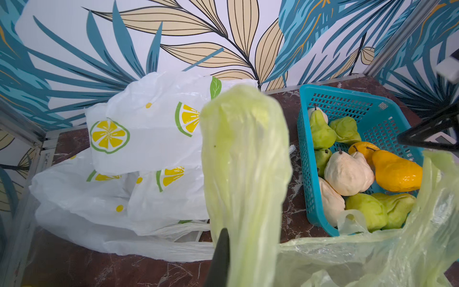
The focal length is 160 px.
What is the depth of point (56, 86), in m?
0.367
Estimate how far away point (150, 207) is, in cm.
25.2
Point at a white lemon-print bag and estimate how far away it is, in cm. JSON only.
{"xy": [144, 129], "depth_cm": 29.3}
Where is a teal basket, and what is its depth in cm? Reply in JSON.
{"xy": [378, 116], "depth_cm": 45.4}
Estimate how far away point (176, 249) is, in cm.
26.2
